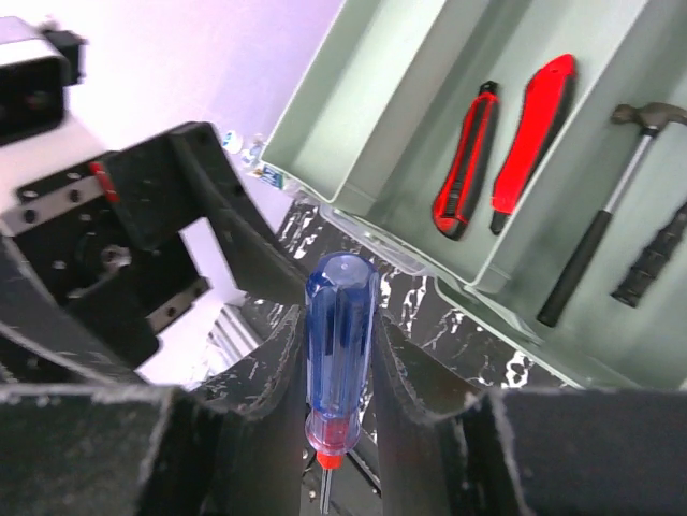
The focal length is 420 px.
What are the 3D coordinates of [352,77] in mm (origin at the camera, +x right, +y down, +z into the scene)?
(6, -209, 475)

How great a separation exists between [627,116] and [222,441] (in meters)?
0.514

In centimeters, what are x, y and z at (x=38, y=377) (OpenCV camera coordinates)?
(-12.8, 4.8, 17.2)

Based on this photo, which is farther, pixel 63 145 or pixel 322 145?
pixel 322 145

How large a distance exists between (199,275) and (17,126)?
114 millimetres

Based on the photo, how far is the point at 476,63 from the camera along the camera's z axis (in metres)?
0.432

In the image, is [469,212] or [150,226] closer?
[150,226]

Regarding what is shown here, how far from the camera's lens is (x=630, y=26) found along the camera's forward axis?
299 millimetres

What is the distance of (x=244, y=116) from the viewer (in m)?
0.759

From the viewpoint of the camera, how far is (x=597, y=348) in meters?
0.401

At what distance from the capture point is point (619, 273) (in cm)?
40.4

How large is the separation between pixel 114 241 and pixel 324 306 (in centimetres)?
13.9

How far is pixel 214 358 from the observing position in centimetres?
85.6

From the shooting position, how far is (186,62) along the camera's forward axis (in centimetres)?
67.5

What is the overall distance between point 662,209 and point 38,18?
1.583 ft

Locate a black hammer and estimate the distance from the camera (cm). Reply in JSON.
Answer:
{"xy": [596, 231], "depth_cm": 41.6}

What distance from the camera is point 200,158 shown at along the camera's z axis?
0.710 feet

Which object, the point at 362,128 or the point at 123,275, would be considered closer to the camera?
the point at 123,275
